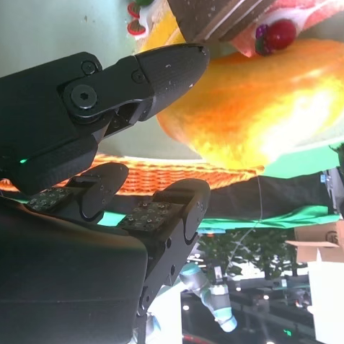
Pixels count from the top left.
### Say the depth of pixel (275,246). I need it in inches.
It's roughly 167.6 inches from the lens.

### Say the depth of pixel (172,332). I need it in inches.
73.4 inches, roughly.

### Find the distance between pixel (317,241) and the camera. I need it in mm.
That's 2067 millimetres.

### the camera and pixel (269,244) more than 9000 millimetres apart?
no

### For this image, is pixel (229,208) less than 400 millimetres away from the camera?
no

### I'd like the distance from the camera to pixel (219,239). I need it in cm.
Estimated at 436.6 centimetres.

